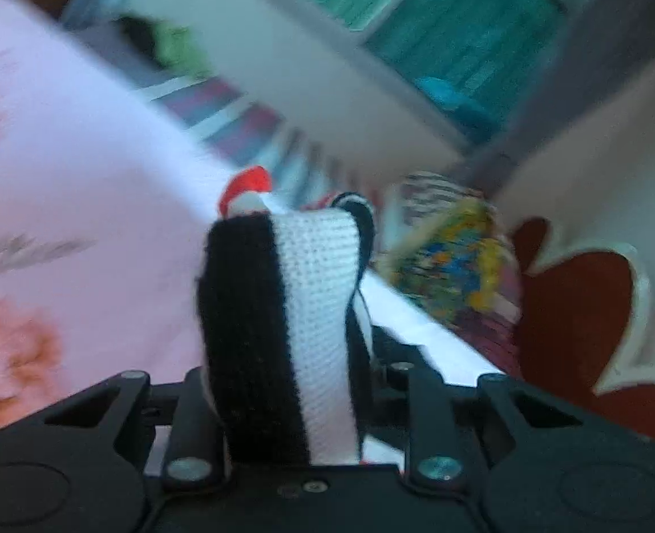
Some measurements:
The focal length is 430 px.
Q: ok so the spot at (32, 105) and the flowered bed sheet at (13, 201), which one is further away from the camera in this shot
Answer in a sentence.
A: The spot at (32, 105) lies farther out.
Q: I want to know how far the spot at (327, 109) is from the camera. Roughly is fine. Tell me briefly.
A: 167 cm or so.
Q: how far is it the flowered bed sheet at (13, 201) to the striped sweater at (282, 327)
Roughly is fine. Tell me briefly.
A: roughly 23 cm
